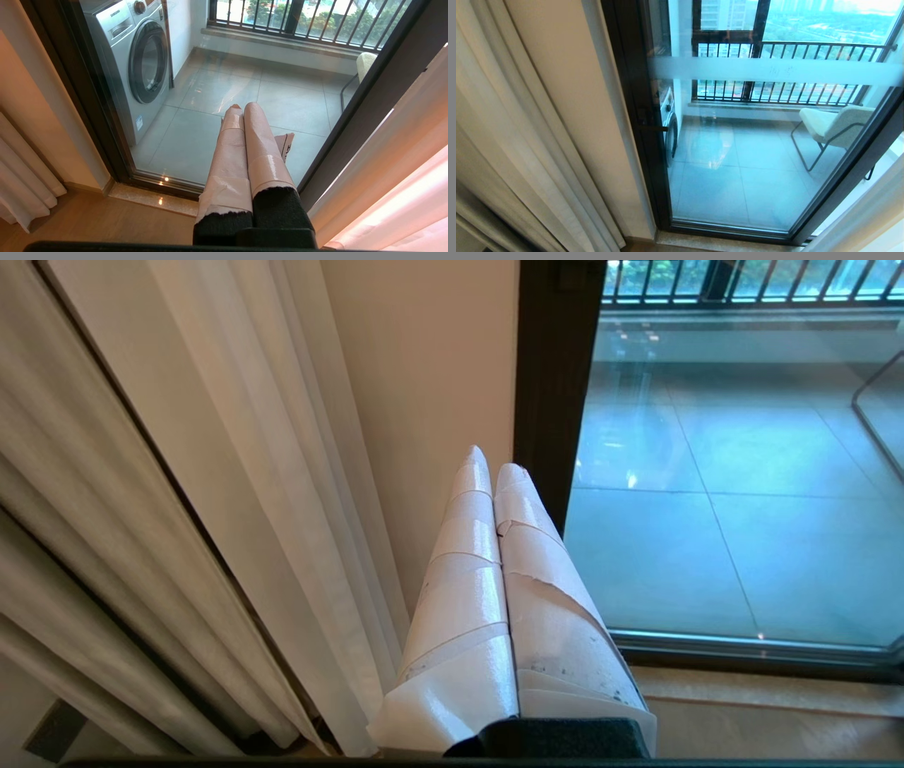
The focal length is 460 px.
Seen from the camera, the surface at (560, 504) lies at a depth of 0.86 metres.
